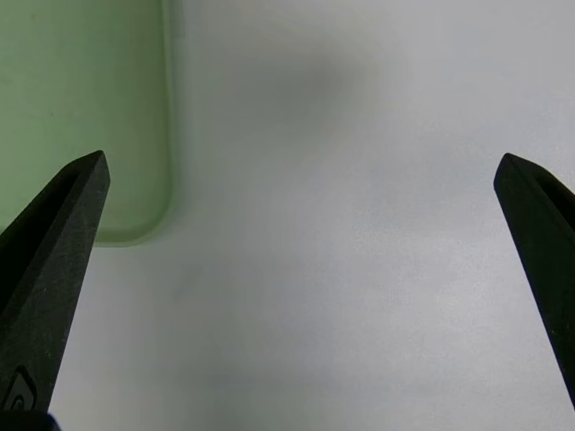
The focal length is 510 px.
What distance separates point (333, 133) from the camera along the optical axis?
0.865ft

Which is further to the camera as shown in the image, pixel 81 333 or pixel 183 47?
pixel 81 333

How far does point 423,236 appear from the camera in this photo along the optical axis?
0.269m

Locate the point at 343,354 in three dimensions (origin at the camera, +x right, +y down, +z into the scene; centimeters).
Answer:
(3.0, 7.6, 28.5)

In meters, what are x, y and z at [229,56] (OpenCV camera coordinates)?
(-0.031, -0.083, 0.261)

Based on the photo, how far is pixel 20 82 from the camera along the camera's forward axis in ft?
0.891

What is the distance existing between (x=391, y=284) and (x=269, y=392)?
0.306 feet

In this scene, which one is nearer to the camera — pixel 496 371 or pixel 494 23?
pixel 494 23

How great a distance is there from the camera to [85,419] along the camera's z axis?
30.9cm

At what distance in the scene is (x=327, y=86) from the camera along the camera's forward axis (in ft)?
0.851

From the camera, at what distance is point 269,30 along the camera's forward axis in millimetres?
257

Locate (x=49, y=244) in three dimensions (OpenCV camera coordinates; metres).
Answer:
(-0.041, 0.005, 0.085)

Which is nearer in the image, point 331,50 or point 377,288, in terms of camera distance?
point 331,50

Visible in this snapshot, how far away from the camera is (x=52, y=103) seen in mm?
272

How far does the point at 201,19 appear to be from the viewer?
259 millimetres

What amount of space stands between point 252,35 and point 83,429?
0.254m

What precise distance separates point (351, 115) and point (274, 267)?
9.1cm

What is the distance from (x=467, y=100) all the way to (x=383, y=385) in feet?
0.516

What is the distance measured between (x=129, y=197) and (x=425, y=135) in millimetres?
161

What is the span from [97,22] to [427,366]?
256 mm

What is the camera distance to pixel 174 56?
263 millimetres
